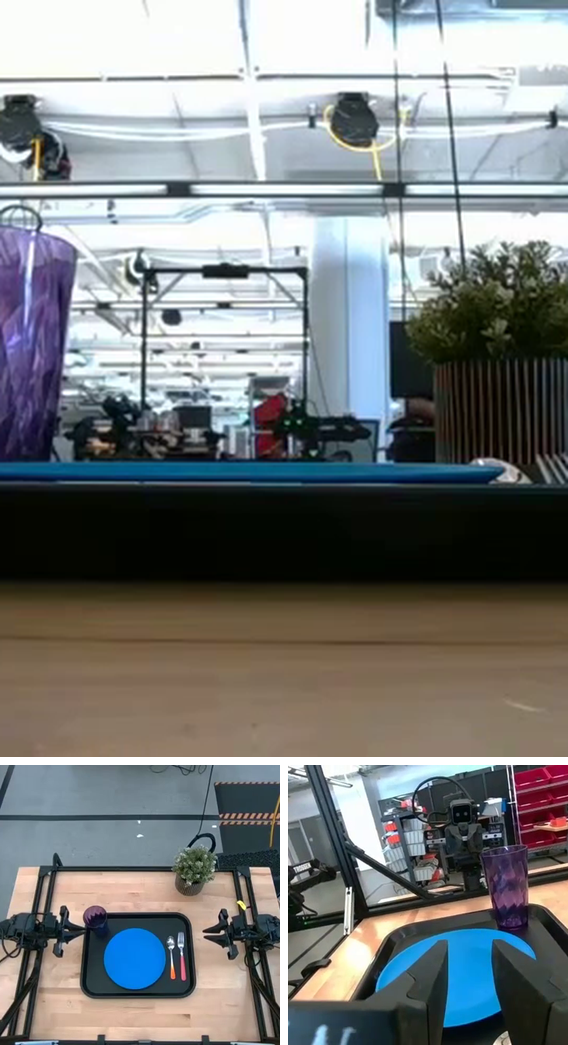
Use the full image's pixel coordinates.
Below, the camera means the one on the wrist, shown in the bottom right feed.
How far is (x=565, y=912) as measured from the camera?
0.491 metres

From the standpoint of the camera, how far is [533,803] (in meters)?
3.474

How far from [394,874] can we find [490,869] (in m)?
0.354

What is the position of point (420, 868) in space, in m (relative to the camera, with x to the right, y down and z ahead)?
(-0.074, -0.389, 2.724)

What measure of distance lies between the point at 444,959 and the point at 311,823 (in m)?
4.924

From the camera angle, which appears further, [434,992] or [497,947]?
[497,947]

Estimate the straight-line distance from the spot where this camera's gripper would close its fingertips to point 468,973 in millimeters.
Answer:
287

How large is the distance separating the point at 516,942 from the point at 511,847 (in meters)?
0.178

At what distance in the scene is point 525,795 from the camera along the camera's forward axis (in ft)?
11.457

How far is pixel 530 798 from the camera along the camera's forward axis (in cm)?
349.0

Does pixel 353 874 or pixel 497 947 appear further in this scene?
pixel 353 874

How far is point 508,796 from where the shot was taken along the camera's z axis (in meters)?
3.545

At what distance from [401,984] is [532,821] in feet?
12.866

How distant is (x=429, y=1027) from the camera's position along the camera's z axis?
0.060 metres

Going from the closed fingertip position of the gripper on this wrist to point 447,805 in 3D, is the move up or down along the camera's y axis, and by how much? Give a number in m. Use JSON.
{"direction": "up", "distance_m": 0.263}

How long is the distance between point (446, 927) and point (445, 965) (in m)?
0.477

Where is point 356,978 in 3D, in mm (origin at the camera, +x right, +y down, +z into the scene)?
(-127, 131, 454)

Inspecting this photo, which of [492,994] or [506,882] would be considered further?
[506,882]

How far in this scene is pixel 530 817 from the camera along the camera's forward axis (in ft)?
11.372

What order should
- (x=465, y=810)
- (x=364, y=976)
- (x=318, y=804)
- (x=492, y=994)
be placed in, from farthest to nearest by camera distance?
(x=318, y=804) > (x=465, y=810) > (x=364, y=976) > (x=492, y=994)

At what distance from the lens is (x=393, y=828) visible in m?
2.623

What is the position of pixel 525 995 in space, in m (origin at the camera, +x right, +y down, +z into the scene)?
(0.027, 0.026, 0.069)

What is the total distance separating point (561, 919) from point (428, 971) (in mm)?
473

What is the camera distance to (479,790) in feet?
12.008

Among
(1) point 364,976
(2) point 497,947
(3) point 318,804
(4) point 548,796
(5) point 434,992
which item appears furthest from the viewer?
(4) point 548,796

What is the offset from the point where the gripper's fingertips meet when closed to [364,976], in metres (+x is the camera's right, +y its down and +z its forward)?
(-0.120, 0.096, 0.304)

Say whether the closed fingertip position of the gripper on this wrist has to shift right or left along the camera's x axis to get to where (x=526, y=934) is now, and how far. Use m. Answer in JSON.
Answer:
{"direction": "right", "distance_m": 0.163}
